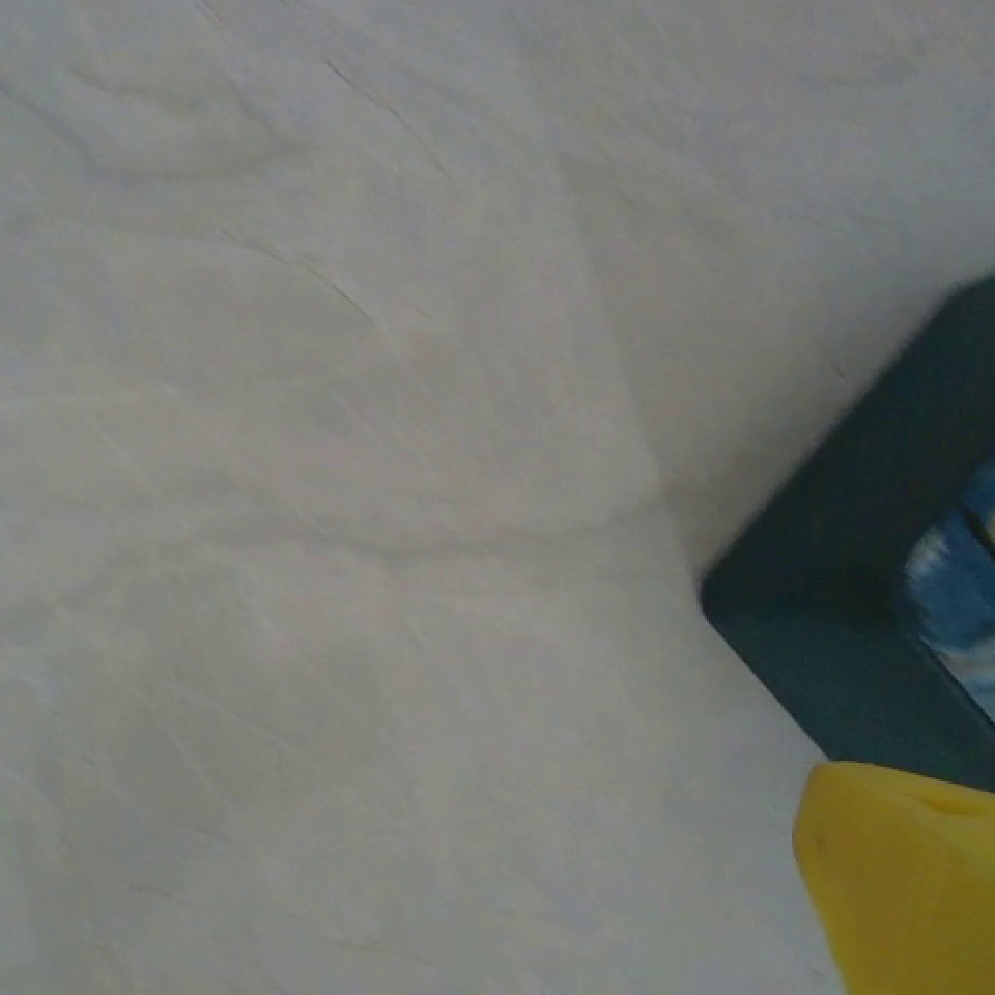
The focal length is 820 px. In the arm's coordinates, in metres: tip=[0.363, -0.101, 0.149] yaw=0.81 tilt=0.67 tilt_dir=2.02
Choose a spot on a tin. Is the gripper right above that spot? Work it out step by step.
Tin: pixel (892, 622)
Going straight down, the gripper lands at: (253, 709)
Gap right in the image ≈ 0.134 m
Gap up in the image ≈ 0.021 m
Image right, in the arm's axes = (cos(yaw), sin(yaw)) = (cos(0.81), sin(0.81)) = (0.689, 0.724)
Image up, in the arm's axes = (-sin(yaw), cos(yaw)) = (-0.724, 0.689)
Move = gap right × image right + gap up × image up = 0.134 × (0.689, 0.724) + 0.021 × (-0.724, 0.689) = (0.077, 0.111) m
New position = tip + move = (0.363, -0.101) + (0.077, 0.111) = (0.440, 0.010) m
Length of the move = √(0.077² + 0.111²) = 0.135 m
Lined up (within 0.02 m)? 0.135 ≥ 0.02, so no
